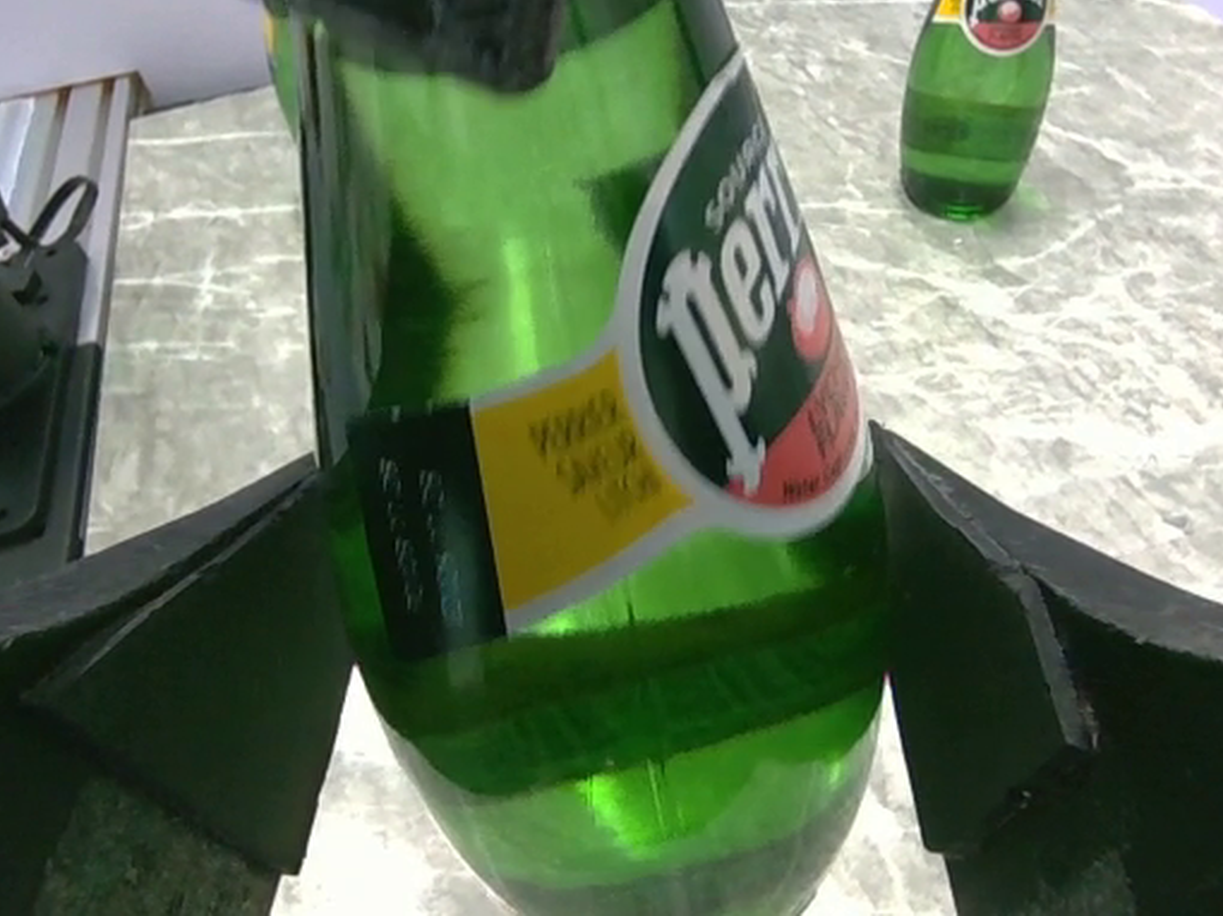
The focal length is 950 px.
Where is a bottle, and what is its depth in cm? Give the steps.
Location: (981, 63)
Endpoints: (933, 3), (1052, 29)
Apparent size = sqrt((1052 - 933)^2 + (29 - 3)^2) = 122 px
Physical size: about 5.4 cm
Depth = focal length * physical size / apparent size = 950 * 5.4 / 122 = 42.0 cm
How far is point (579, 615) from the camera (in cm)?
8.8
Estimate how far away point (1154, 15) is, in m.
0.625
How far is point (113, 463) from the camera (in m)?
0.425
